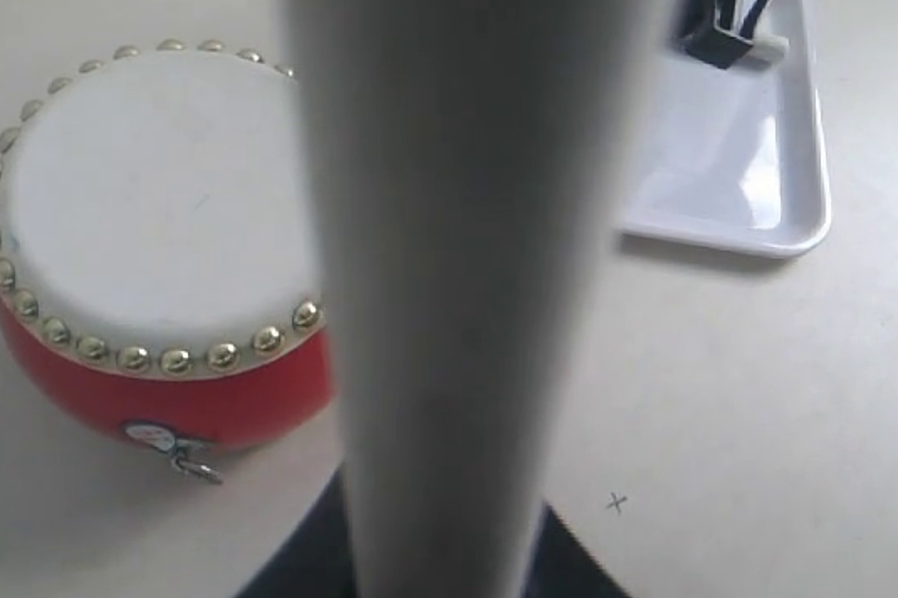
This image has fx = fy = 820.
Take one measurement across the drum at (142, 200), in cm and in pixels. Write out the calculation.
True span ≈ 14.4 cm
Edges: (124, 47), (174, 463)
Span in pixels = √((174 − 124)² + (463 − 47)²) = 419 px
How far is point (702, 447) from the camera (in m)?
0.36
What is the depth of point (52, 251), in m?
0.25
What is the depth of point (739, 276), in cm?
40.3
